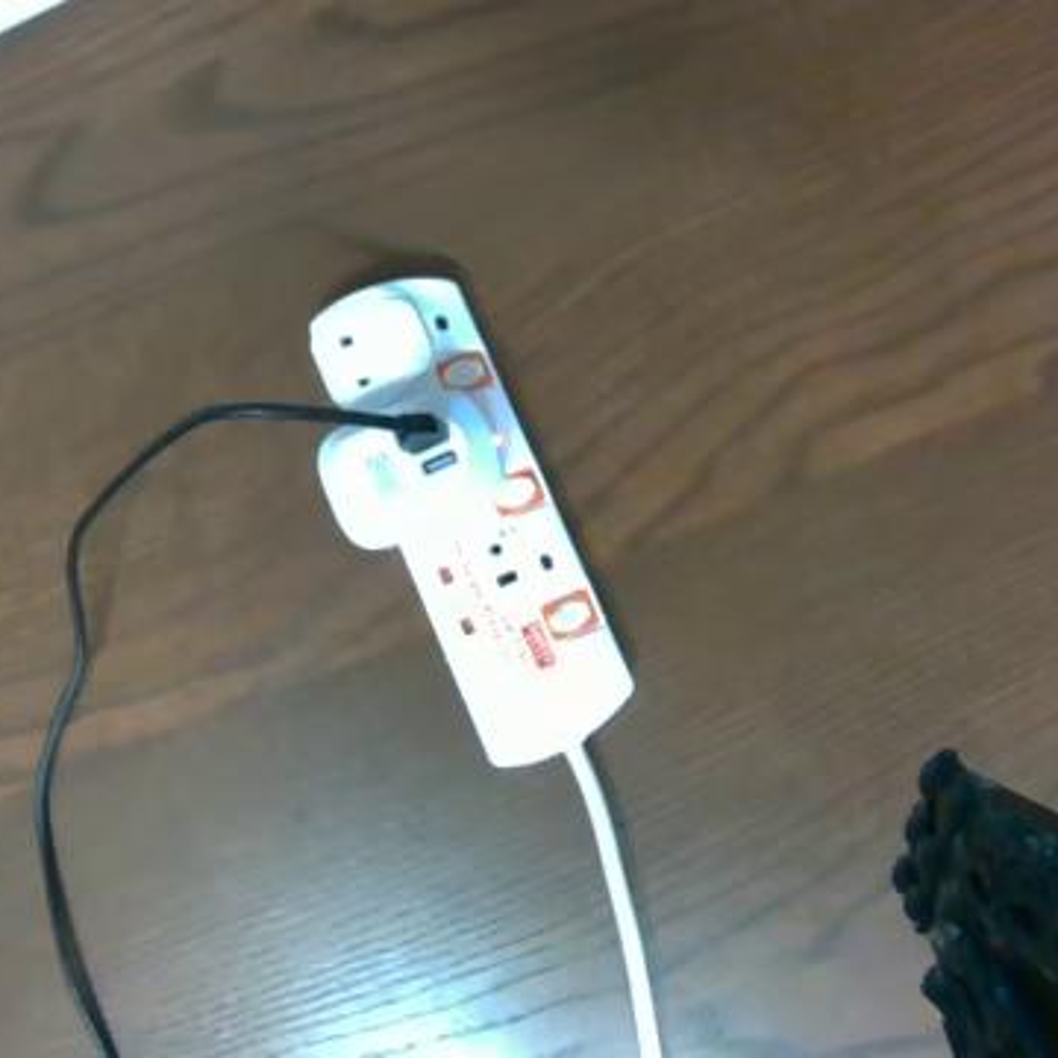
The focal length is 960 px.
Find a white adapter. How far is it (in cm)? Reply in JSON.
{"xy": [445, 501], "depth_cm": 36.4}
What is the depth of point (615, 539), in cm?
40.9
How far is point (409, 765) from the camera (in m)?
0.41
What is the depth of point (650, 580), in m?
0.41
